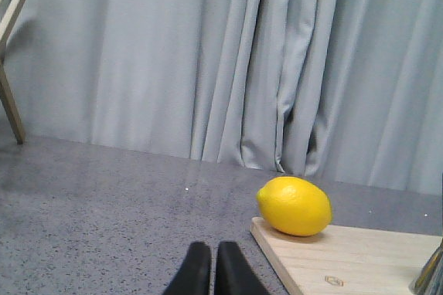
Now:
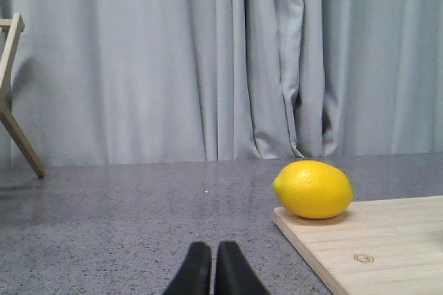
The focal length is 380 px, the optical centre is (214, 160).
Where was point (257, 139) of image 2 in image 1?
[244, 147]
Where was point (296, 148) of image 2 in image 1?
[279, 163]
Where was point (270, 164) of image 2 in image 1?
[253, 173]
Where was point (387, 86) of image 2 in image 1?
[376, 120]
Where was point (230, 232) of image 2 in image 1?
[206, 233]
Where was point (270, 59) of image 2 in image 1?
[271, 72]
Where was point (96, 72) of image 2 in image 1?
[96, 48]
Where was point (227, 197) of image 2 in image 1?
[207, 198]
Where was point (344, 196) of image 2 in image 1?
[323, 218]
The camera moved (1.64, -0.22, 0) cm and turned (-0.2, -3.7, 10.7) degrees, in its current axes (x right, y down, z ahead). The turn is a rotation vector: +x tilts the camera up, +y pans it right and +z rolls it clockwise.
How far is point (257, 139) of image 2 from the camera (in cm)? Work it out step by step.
In image 1: (244, 147)
Lens distortion: small
Corrected for the turn = (244, 147) rotated by (0.2, 3.7, -10.7) degrees = (266, 138)
Disparity in x = 266 − 257 = 9 px, too small to triangulate
Depth ≈ 80.5 cm
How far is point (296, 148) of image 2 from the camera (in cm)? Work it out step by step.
In image 1: (279, 163)
Lens distortion: small
Corrected for the turn = (279, 163) rotated by (0.2, 3.7, -10.7) degrees = (304, 147)
Disparity in x = 304 − 296 = 8 px, too small to triangulate
Depth ≈ 81.2 cm
